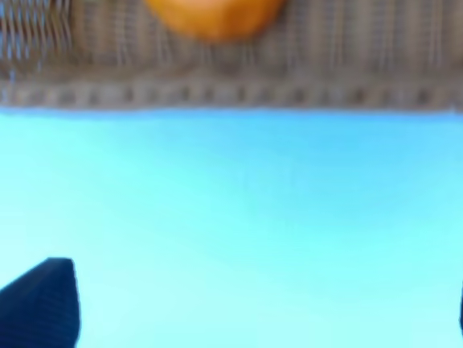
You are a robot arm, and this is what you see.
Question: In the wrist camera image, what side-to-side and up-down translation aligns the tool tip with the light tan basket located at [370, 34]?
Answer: right: 56 millimetres / up: 36 millimetres

